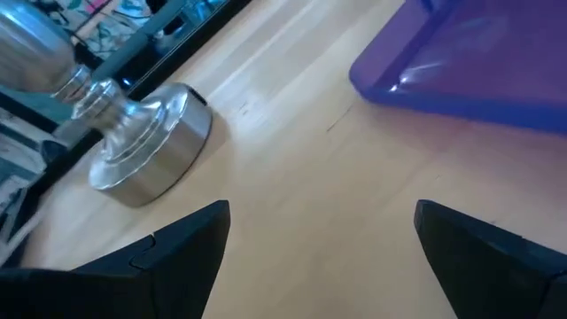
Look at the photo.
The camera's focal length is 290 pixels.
**Question:** What's farther from the viewpoint: the spot at pixel (322, 119) or the spot at pixel (331, 16)?
**Answer:** the spot at pixel (331, 16)

**Question:** Estimate, in the real 3D scene, the distance from the spot at pixel (331, 16) to the spot at pixel (253, 99). Give it in m.
**Answer:** 0.111 m

**Question:** The spot at pixel (357, 138) — depth, in m?
**Answer:** 0.172 m

**Question:** What's the distance between the spot at pixel (192, 201) and the spot at pixel (322, 119), in m?
**Answer:** 0.116 m

